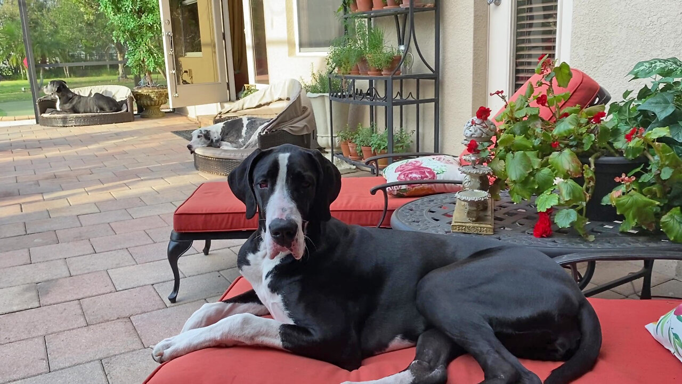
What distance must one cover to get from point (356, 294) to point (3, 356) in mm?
1812

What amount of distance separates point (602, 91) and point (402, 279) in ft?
5.80

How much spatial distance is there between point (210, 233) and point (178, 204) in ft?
7.21

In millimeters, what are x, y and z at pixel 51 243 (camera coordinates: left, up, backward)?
(2156, -384, -4176)

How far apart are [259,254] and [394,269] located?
46cm

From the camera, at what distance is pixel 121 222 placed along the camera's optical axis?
15.3 feet

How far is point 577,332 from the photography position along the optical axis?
156 cm

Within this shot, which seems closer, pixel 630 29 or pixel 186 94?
pixel 630 29

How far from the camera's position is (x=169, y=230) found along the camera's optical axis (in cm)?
442

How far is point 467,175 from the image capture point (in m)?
2.32

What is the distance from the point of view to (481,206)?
2271 mm

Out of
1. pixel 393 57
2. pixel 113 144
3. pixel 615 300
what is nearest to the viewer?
pixel 615 300

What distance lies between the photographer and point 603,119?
8.14 ft

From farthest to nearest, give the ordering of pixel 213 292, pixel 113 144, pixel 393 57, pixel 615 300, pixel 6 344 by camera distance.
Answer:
1. pixel 113 144
2. pixel 393 57
3. pixel 213 292
4. pixel 6 344
5. pixel 615 300

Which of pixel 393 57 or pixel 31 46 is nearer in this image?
pixel 393 57

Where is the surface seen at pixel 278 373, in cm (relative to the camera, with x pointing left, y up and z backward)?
(17, -50, -154)

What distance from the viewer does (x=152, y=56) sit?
456 inches

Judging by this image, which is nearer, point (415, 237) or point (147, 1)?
point (415, 237)

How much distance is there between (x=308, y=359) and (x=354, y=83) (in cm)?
457

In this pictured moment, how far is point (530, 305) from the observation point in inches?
61.5

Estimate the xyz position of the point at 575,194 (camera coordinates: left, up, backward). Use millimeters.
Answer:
(-873, -9, -2086)

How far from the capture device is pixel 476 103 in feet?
16.2

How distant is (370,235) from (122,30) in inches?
442
